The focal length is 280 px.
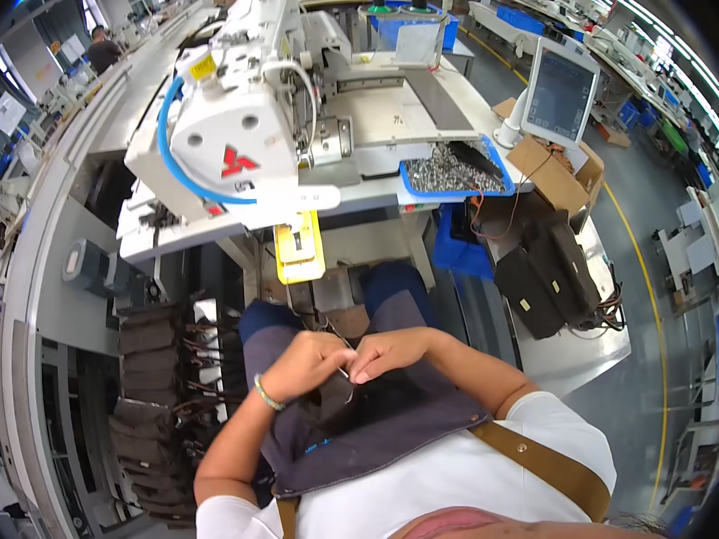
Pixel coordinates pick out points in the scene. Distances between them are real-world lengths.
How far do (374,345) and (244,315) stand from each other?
401 mm

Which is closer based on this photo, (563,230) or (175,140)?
(175,140)

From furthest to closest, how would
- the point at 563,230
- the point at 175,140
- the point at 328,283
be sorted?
the point at 328,283 → the point at 563,230 → the point at 175,140

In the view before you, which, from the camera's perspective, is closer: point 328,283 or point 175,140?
point 175,140

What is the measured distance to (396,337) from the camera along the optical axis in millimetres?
361

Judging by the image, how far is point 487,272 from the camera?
91.2cm

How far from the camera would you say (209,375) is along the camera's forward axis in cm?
66.7

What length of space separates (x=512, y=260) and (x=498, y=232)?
0.384ft

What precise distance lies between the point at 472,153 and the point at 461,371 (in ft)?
1.789

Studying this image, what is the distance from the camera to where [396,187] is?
618 millimetres

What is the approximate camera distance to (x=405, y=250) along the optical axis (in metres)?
1.236

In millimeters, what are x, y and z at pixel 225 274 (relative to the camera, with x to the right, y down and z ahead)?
(-660, 20, 1258)

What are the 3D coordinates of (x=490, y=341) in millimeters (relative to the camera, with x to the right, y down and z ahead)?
(656, 348, 1232)

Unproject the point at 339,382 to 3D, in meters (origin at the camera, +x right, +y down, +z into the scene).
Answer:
(-0.025, 0.147, 0.340)

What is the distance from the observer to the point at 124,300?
73.7cm

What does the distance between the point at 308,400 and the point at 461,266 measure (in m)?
0.766

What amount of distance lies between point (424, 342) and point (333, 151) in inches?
12.44

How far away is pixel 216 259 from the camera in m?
1.259

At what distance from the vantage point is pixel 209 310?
2.436 ft

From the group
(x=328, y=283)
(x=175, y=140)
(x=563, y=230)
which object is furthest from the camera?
(x=328, y=283)

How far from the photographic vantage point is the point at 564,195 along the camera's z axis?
1.977ft

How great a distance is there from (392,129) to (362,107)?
9.7 centimetres
